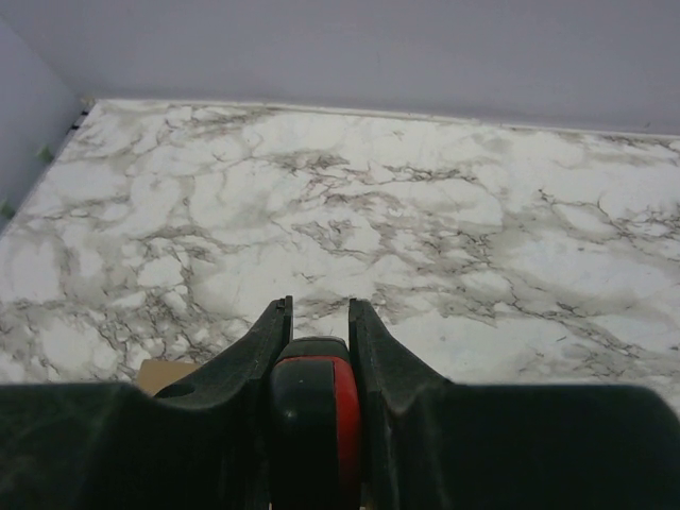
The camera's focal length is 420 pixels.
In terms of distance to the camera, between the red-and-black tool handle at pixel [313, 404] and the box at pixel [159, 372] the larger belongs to the box.
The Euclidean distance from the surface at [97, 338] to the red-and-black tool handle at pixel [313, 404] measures 45 centimeters.
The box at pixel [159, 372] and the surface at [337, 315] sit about 16 centimeters from each other.
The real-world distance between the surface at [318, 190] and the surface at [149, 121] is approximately 30 centimeters.
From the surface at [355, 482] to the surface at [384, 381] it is 2 centimeters.
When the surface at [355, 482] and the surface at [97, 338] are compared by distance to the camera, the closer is the surface at [355, 482].
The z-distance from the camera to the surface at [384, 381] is 8 centimeters.
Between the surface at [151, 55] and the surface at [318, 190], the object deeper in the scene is the surface at [151, 55].
